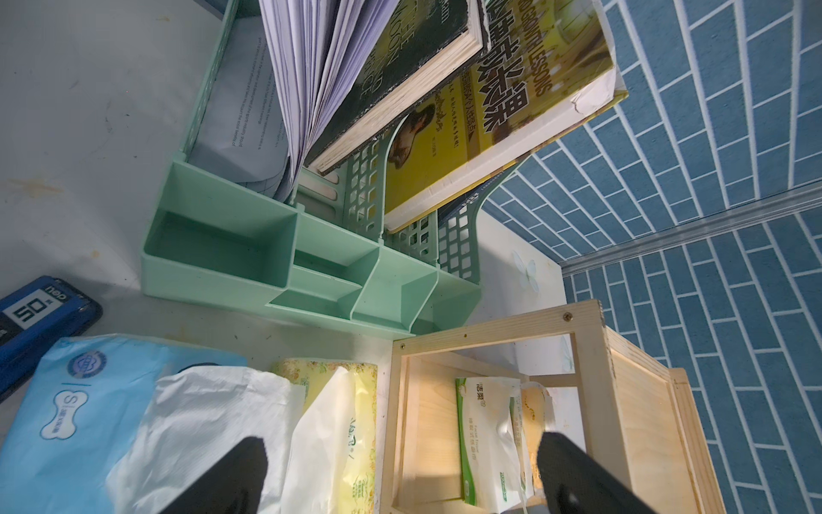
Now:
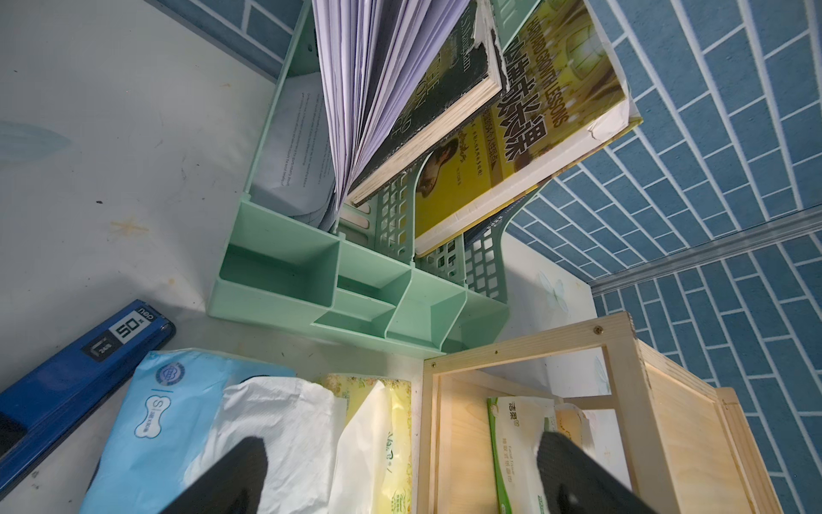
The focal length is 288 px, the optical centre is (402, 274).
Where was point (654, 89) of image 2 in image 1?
[638, 65]
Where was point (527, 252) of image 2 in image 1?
[502, 231]
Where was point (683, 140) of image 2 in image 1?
[661, 123]
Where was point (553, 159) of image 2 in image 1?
[533, 132]
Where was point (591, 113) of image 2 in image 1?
[576, 82]
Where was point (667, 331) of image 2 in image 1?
[628, 312]
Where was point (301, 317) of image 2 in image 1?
[253, 297]
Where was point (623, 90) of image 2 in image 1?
[611, 57]
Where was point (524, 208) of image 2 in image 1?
[501, 186]
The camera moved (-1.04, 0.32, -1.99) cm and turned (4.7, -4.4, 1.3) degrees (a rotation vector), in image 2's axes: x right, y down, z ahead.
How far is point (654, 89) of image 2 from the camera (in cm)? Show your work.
Match in image 1: (638, 65)
Lens distortion: small, but non-square pixels can throw off triangulation
Depth by eye ≈ 38.9 cm
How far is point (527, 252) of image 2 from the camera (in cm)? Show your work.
Match in image 1: (502, 231)
Lens distortion: small
Without the rotation = (502, 231) rotated by (-4.7, 4.4, -1.3) degrees = (526, 251)
Parallax in x = 526 − 527 = -1 px, too small to triangulate
Depth by eye ≈ 66.1 cm
